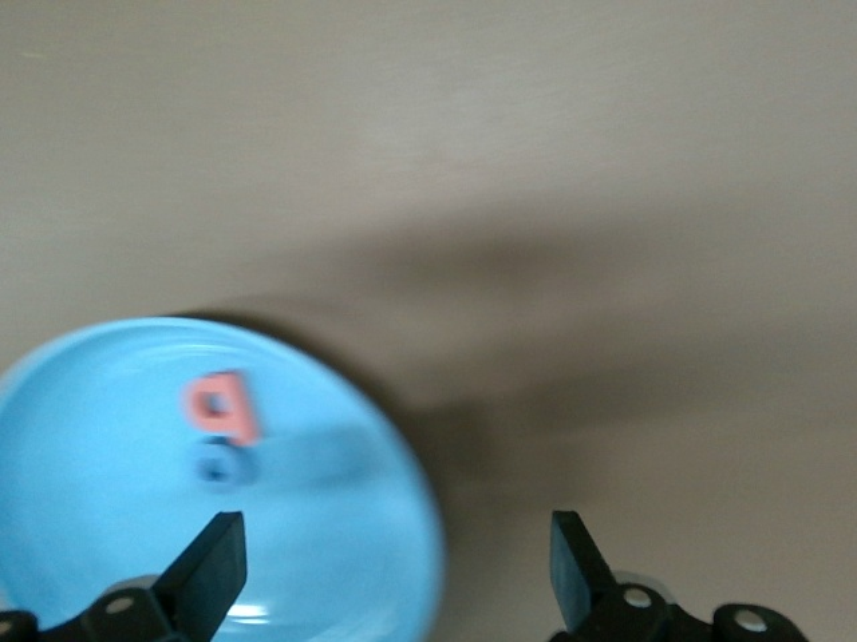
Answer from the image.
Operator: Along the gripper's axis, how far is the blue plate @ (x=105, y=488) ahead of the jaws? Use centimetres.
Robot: 6cm
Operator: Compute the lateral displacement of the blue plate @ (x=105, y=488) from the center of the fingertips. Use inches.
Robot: 5in left
